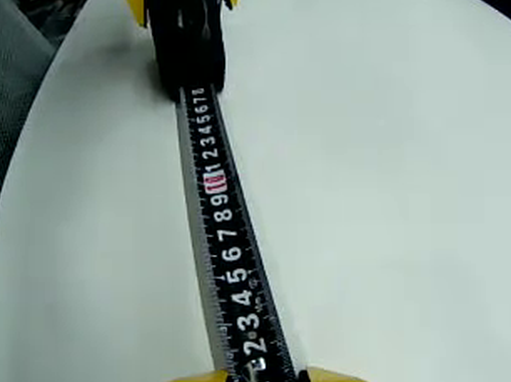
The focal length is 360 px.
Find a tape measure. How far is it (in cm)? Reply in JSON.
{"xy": [249, 342], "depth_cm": 12.2}
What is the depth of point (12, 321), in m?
0.137
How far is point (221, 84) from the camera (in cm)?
21.9
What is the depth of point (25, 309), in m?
0.141
